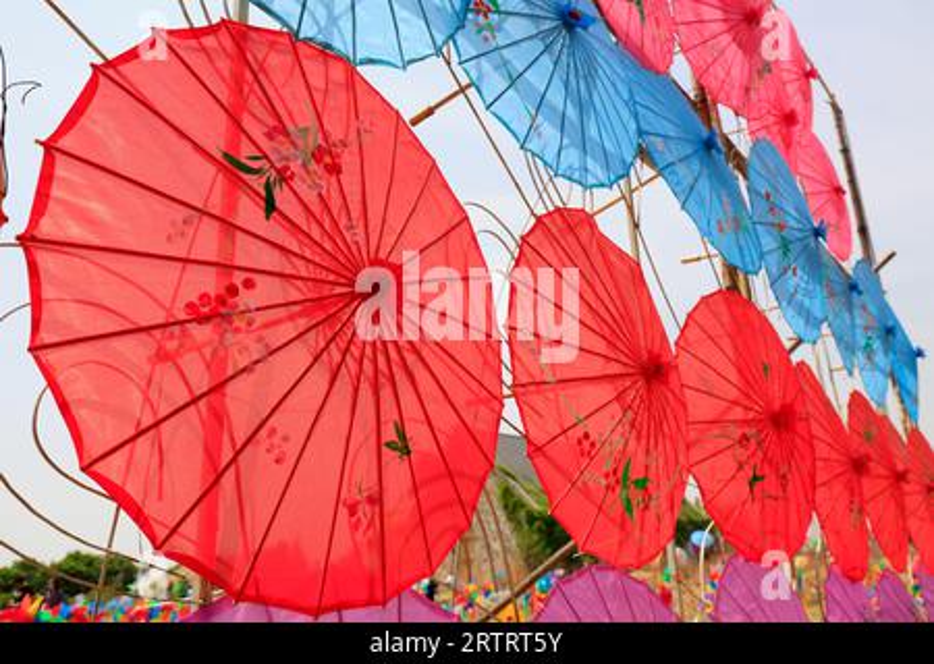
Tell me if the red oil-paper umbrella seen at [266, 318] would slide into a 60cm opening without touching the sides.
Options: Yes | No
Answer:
No
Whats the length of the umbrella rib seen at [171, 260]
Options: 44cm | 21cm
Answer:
44cm
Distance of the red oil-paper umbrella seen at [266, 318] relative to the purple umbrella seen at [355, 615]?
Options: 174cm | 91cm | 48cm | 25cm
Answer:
48cm
